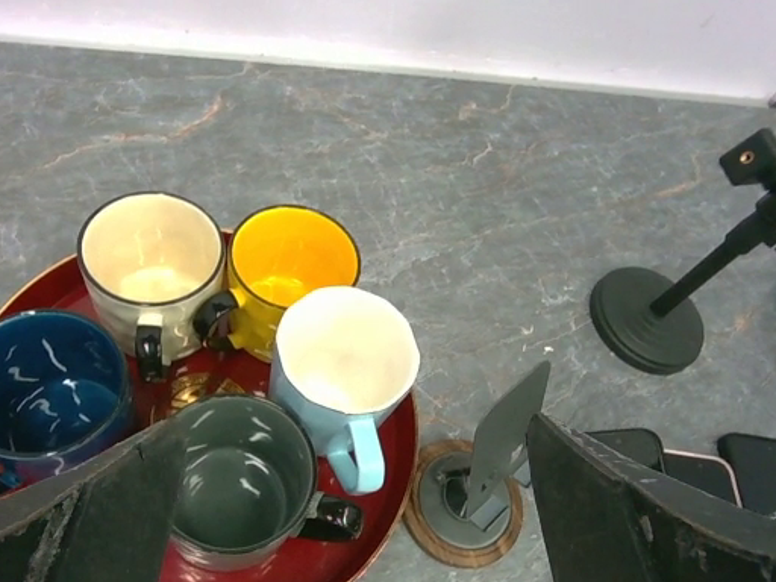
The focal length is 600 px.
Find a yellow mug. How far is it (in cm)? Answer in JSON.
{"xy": [293, 256], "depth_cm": 43.8}
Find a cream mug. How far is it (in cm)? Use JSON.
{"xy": [152, 262], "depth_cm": 41.9}
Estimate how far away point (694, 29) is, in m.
0.712
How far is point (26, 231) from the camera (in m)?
0.457
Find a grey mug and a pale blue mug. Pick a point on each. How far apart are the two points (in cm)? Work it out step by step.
Grey mug: at (238, 476), depth ~ 39.5 cm
Pale blue mug: at (343, 355), depth ~ 34.0 cm
Offset across the image ~ 10.8 cm
Depth offset = 39.5 - 34.0 = 5.5 cm
Total distance = sqrt(offset across the image**2 + depth offset**2) = sqrt(10.8**2 + 5.5**2) = 12.1 cm
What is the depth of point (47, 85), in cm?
53.0
